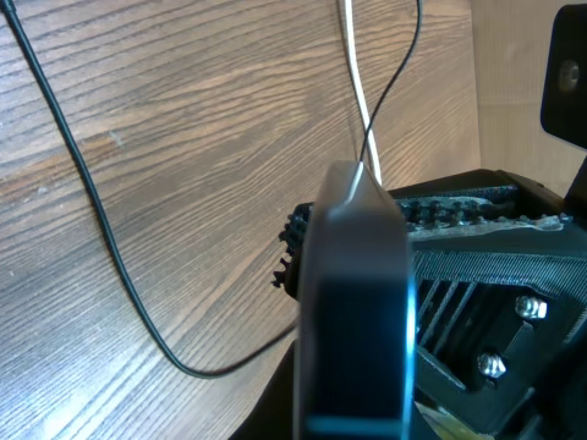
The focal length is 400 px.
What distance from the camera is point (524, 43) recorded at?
71.4 cm

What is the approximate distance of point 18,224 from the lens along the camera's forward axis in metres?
0.254

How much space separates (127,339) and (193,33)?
0.805ft

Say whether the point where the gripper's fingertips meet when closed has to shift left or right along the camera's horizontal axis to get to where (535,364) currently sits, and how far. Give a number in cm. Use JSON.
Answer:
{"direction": "right", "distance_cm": 5.9}

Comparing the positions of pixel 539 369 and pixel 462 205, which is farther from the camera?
pixel 462 205

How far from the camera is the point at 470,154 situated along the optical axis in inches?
32.30

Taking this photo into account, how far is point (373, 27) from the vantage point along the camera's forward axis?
19.88 inches

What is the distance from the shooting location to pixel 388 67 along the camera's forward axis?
541 millimetres

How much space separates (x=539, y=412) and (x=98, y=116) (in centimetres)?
29.4

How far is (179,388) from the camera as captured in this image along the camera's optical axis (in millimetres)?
352

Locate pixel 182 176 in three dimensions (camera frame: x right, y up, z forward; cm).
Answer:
(-8.9, 3.5, 33.1)

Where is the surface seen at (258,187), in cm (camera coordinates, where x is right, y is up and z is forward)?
(-3.3, 3.2, 39.4)

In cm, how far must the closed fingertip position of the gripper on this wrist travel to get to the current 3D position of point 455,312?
4.3

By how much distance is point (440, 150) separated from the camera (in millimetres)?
703

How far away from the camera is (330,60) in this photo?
0.451m

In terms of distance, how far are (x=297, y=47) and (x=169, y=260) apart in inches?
9.79

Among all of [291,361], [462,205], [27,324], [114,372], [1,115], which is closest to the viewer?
[291,361]

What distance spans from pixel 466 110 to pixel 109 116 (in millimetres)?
705

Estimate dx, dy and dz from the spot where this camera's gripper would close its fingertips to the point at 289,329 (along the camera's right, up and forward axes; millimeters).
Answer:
(-11, -90, 355)

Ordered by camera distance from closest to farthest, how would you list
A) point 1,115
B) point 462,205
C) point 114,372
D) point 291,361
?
point 291,361 → point 462,205 → point 1,115 → point 114,372

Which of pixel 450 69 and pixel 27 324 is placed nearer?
pixel 27 324

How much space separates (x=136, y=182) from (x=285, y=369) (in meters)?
0.258

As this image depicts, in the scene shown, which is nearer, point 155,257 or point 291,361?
point 291,361

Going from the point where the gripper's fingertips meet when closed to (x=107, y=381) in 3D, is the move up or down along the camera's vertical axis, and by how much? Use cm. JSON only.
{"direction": "down", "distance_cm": 8.7}

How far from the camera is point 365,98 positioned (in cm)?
50.9

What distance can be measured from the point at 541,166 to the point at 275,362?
0.711 metres

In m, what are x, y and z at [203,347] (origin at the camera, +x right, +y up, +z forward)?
(-0.081, -0.116, 0.367)
